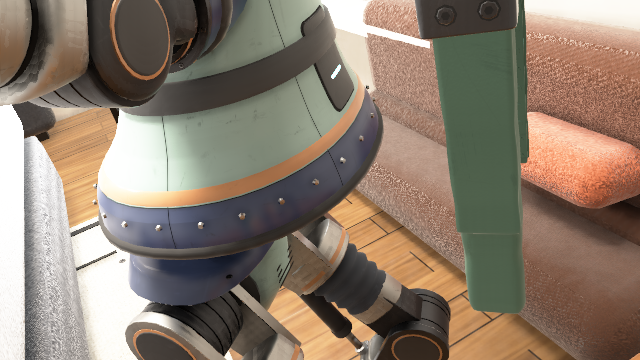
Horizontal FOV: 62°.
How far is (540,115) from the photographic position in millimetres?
1385

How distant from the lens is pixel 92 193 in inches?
106.08

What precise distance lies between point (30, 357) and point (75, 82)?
1140 mm

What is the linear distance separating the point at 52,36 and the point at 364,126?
38.3 centimetres

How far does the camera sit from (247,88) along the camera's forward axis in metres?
0.50

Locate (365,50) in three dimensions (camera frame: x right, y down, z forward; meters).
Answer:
(0.226, -0.644, 2.656)

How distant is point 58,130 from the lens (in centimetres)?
362.4

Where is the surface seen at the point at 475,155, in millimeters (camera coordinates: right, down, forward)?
(41, -7, 143)

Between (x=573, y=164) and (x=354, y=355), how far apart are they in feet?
2.50

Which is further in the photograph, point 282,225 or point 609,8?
point 609,8

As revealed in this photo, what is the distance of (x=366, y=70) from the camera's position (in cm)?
273.5

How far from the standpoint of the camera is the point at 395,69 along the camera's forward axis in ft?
6.48

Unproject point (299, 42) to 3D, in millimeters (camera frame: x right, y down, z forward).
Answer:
(-20, -136, 530)

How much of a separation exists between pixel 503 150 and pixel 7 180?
1880 mm

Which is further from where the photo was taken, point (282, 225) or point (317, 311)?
point (317, 311)

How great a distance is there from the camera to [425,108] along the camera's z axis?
1.90m

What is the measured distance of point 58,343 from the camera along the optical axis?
1.32 meters

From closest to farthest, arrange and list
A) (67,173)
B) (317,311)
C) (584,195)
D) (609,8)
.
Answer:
(317,311)
(584,195)
(609,8)
(67,173)

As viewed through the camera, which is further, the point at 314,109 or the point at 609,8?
the point at 609,8

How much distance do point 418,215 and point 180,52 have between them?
1257 millimetres

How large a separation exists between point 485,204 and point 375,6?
1.95m

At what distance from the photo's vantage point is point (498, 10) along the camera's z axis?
11.8 centimetres

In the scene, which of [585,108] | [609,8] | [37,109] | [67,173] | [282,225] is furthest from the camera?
[37,109]
